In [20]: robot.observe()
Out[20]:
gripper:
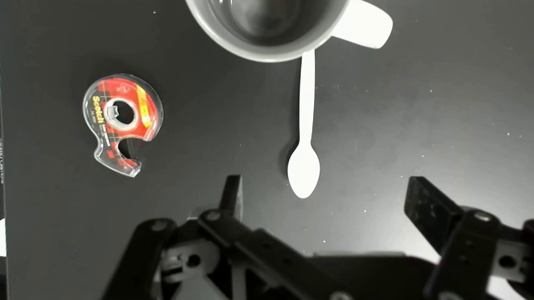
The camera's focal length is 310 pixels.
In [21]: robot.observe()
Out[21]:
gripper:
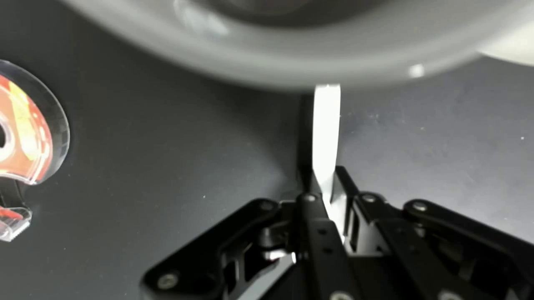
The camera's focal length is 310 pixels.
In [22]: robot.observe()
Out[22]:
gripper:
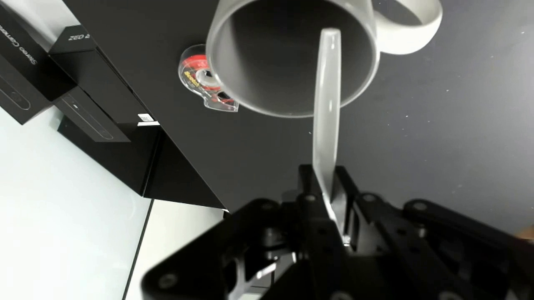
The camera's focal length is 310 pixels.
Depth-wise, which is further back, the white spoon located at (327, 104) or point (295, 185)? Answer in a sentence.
Point (295, 185) is further.
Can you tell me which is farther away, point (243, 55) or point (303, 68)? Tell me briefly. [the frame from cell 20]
Farther: point (303, 68)
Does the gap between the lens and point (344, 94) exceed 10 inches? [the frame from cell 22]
No.
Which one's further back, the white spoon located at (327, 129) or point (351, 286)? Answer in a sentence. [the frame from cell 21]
It would be the white spoon located at (327, 129).
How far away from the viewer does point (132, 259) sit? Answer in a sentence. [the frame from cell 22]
The depth is 44.2 inches.
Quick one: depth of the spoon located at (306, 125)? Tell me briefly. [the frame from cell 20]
11.5 inches, roughly.
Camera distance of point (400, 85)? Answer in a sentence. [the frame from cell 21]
It's about 6.4 inches away.
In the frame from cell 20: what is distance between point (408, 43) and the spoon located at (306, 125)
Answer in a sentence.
The distance is about 4.5 inches.
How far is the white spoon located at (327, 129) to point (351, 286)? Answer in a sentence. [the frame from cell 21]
I get 3.8 inches.
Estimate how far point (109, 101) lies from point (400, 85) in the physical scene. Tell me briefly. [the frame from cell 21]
Looks like 6.0 inches.
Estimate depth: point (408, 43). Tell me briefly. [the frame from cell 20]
10.7 inches from the camera.
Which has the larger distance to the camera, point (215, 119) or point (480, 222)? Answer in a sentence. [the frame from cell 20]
Point (215, 119) is further away.
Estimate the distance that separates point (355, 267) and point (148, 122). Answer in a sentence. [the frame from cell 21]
It comes to 5.0 inches.
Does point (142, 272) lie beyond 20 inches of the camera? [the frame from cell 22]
Yes.
